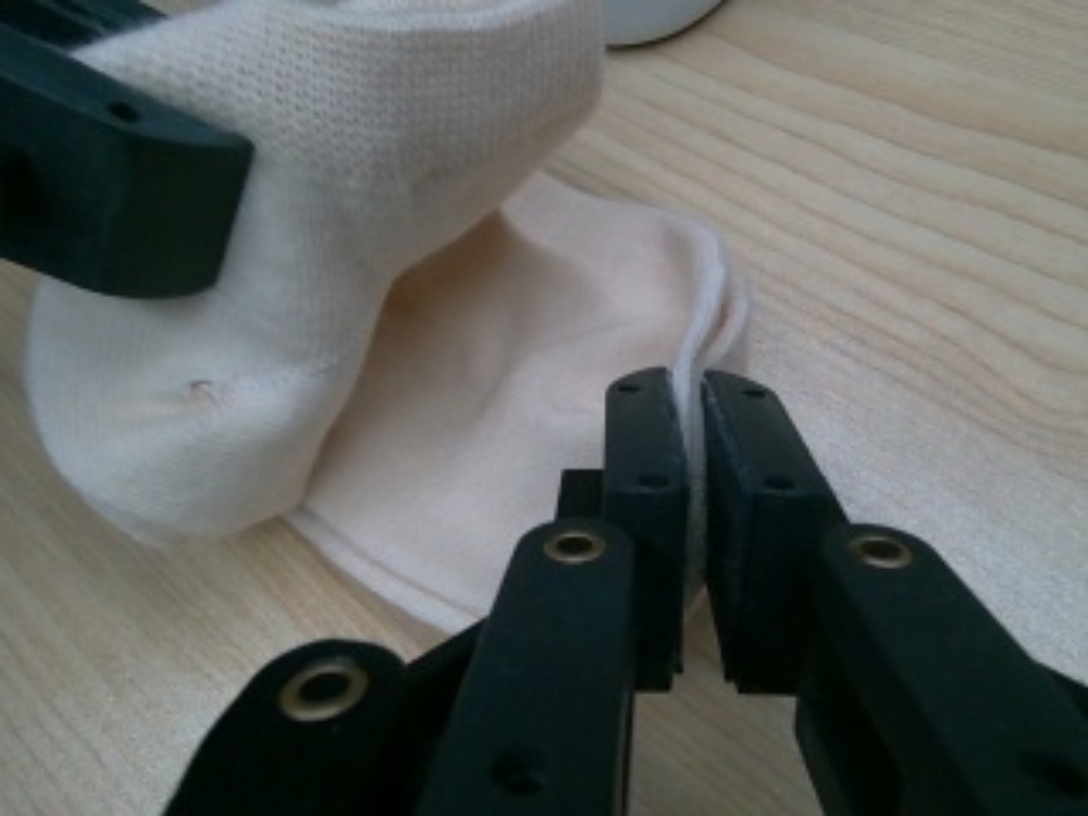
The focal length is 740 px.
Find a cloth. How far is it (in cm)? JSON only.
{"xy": [402, 103], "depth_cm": 8.6}
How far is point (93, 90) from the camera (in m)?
0.074
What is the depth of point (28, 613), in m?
0.124
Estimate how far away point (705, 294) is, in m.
0.114
